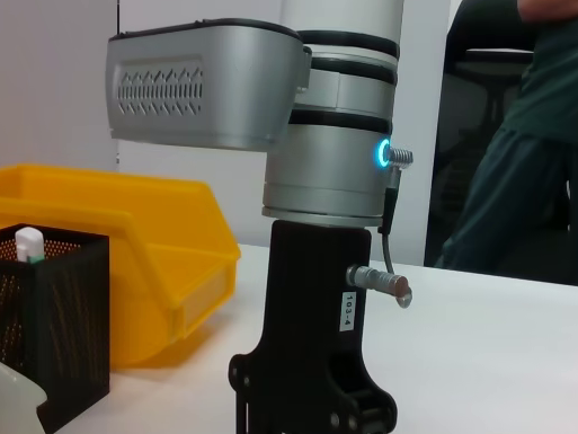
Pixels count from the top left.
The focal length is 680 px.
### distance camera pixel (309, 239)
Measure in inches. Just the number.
10.8

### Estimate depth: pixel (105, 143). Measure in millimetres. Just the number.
849

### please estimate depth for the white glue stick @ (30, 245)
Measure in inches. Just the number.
15.1

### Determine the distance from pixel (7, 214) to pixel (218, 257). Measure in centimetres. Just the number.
17.4

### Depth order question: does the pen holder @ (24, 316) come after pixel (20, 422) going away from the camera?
Yes

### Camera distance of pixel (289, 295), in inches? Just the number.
11.1

